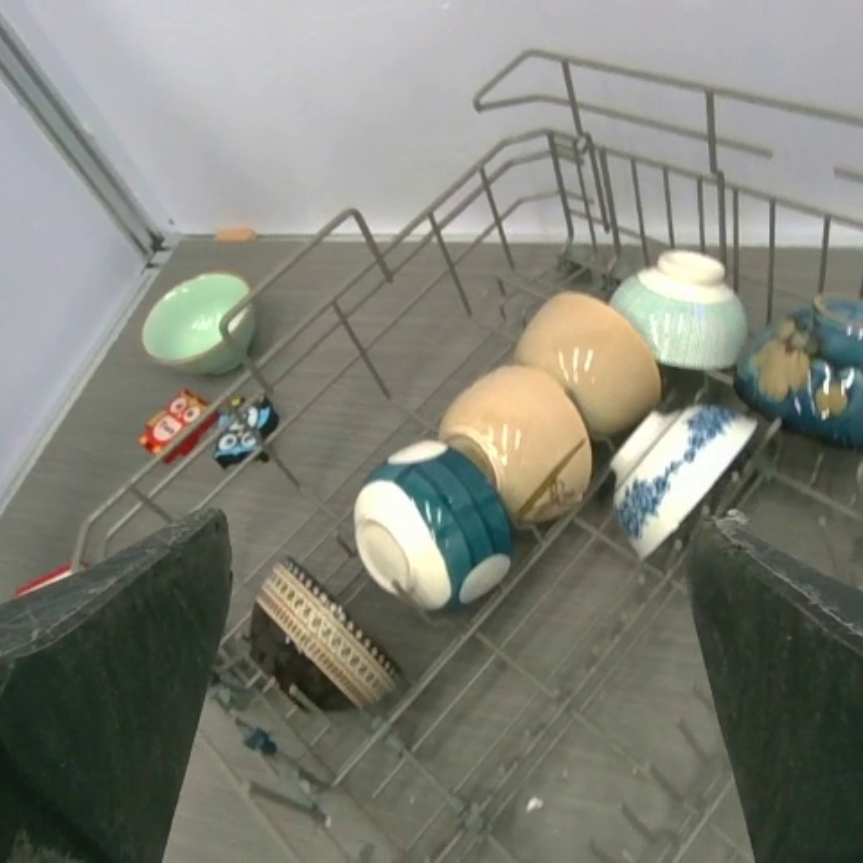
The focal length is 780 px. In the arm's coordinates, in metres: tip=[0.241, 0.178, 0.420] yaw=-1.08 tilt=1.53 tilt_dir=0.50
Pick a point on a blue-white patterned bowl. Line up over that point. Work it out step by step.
Blue-white patterned bowl: at (675, 457)
Going straight down, the gripper lands: below the picture
Error right in the picture ≈ 0.056 m
Error up in the picture ≈ 0.202 m
Picture right, in the arm's axes = (cos(yaw), sin(yaw)) = (cos(-1.08), sin(-1.08)) = (0.471, -0.882)
Picture up, in the arm's axes = (-sin(yaw), cos(yaw)) = (0.882, 0.471)
Move = error right × picture right + error up × picture up = 0.056 × (0.471, -0.882) + 0.202 × (0.882, 0.471) = (0.205, 0.046) m
New position = tip + move = (0.241, 0.178) + (0.205, 0.046) = (0.446, 0.224) m
Length of the move = √(0.205² + 0.046²) = 0.210 m
Lined up to begin with (within 0.02 m)? 0.210 ≥ 0.02, so no
